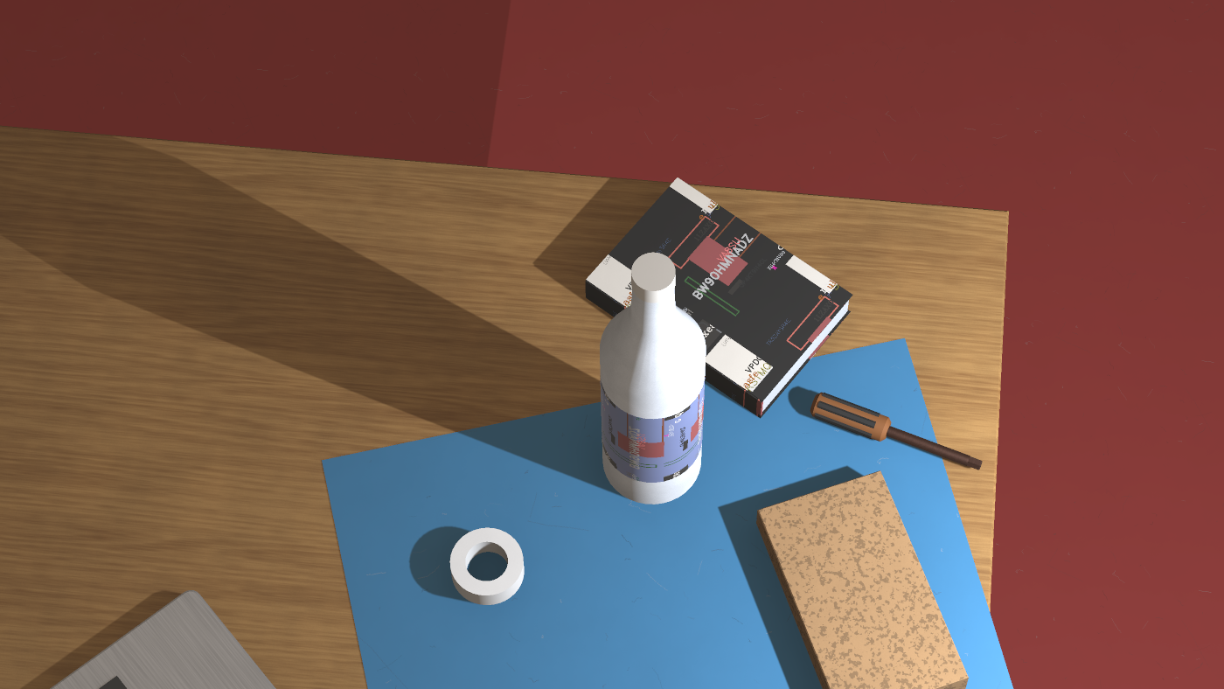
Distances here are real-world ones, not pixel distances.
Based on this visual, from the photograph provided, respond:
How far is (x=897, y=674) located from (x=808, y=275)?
0.336 meters

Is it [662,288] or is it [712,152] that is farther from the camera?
[712,152]

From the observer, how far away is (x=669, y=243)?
7.539ft

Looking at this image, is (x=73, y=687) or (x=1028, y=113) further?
(x=1028, y=113)

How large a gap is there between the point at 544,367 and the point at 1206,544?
1093 millimetres

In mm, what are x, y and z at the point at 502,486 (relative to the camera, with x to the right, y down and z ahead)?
(-84, 109, 2235)

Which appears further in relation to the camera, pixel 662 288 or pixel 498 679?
pixel 498 679

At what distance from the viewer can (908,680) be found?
6.994 ft

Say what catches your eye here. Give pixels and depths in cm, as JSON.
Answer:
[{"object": "book", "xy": [729, 294], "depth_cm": 227.7}, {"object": "screwdriver", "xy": [878, 427], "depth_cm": 223.3}]

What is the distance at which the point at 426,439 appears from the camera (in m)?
2.254

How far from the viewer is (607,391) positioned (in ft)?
6.879

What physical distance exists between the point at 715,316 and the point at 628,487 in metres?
0.157

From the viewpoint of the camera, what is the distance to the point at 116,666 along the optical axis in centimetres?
215.8

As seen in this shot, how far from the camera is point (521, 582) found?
2.197m

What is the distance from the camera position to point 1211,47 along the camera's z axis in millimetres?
3396

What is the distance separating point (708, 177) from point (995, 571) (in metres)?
0.571

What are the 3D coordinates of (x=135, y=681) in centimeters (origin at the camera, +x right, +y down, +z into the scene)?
(-35.1, 24.9, 215.2)

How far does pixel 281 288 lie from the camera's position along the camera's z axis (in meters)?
2.316
